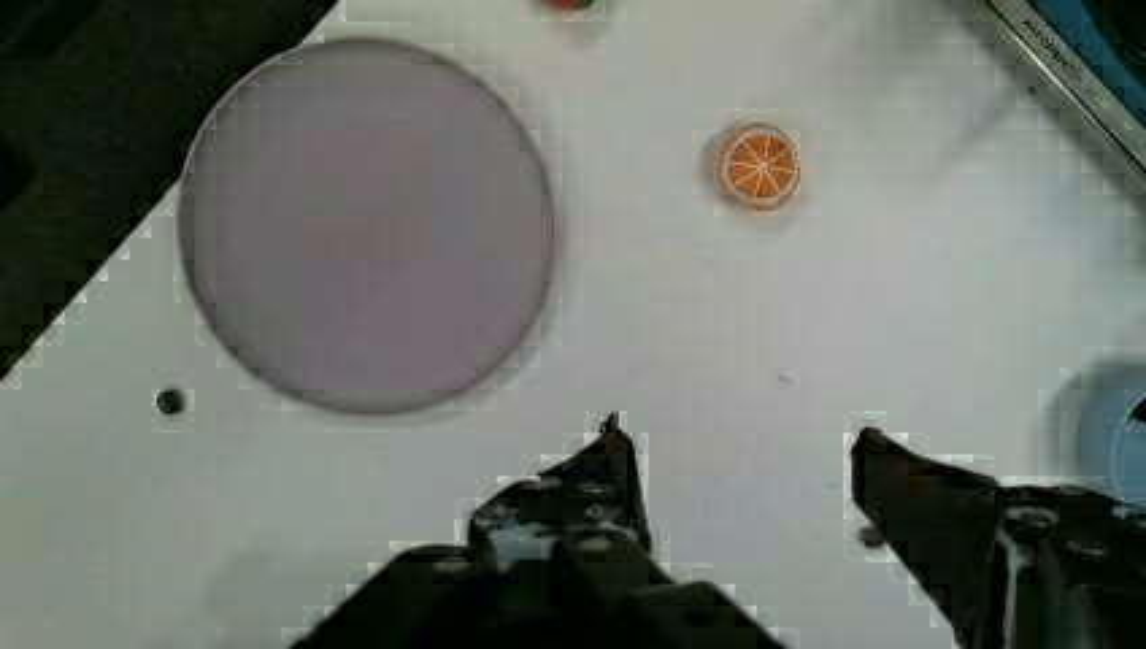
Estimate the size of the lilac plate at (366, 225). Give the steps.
True size ≈ 21.8 cm
Edges: (366, 39), (366, 412)
Apparent size = 412 - 39 = 373 px
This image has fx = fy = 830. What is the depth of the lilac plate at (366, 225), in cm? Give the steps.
Depth = focal length × true size / apparent size = 830 × 21.8 / 373 = 48.5 cm
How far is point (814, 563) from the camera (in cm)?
52.0
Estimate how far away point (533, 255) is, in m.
0.500
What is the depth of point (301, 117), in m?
0.482
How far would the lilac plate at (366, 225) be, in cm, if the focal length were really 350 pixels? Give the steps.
Depth = focal length × true size / apparent size = 350 × 21.8 / 373 = 20.5 cm
